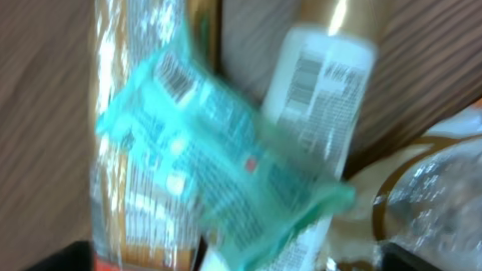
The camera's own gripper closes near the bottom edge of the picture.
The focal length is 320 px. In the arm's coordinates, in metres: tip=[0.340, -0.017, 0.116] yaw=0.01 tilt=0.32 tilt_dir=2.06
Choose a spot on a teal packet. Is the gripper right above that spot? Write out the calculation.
Teal packet: pixel (228, 162)
Going straight down, the gripper lands at: (255, 195)
Error right in the image ~ -0.014 m
Error up in the image ~ 0.015 m
Image right, in the arm's axes = (cos(yaw), sin(yaw)) = (cos(0.01), sin(0.01)) = (1.000, 0.010)
Image up, in the arm's axes = (-sin(yaw), cos(yaw)) = (-0.010, 1.000)
Move = error right * image right + error up * image up = -0.014 * (1.000, 0.010) + 0.015 * (-0.010, 1.000) = (-0.014, 0.015) m
New position = tip + move = (0.340, -0.017) + (-0.014, 0.015) = (0.326, -0.002) m
Distance to move = sqrt((-0.014)**2 + 0.015**2) = 0.021 m
Lined up (within 0.02 m)? 0.021 >= 0.02, so no
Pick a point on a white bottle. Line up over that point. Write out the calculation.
White bottle: pixel (311, 104)
Going straight down, the gripper lands at: (255, 195)
Error right in the image ~ 0.026 m
Error up in the image ~ 0.044 m
Image right, in the arm's axes = (cos(yaw), sin(yaw)) = (cos(0.01), sin(0.01)) = (1.000, 0.010)
Image up, in the arm's axes = (-sin(yaw), cos(yaw)) = (-0.010, 1.000)
Move = error right * image right + error up * image up = 0.026 * (1.000, 0.010) + 0.044 * (-0.010, 1.000) = (0.026, 0.044) m
New position = tip + move = (0.340, -0.017) + (0.026, 0.044) = (0.366, 0.027) m
Distance to move = sqrt(0.026**2 + 0.044**2) = 0.051 m
Lined up before the move (within 0.02 m)? 0.051 >= 0.02, so no
